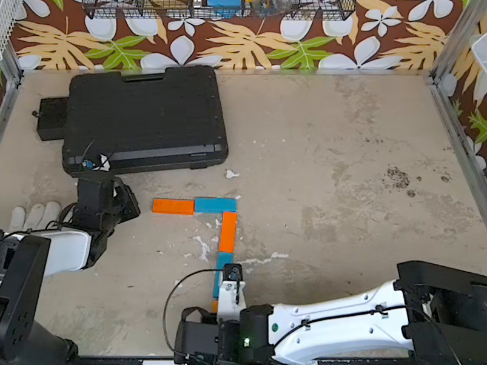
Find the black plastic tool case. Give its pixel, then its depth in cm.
(108, 124), 102.3 cm
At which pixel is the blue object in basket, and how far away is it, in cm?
(226, 4), 94.6 cm
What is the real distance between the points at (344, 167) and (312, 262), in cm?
25.2
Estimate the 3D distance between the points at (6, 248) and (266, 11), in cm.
66.1
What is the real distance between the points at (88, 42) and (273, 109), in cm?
52.7
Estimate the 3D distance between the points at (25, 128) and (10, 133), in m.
0.040
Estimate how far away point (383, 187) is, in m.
1.013
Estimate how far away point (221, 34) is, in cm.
117.7
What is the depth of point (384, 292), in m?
0.477
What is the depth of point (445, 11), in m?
1.131
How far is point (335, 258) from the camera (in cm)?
90.9
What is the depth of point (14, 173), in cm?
103.0
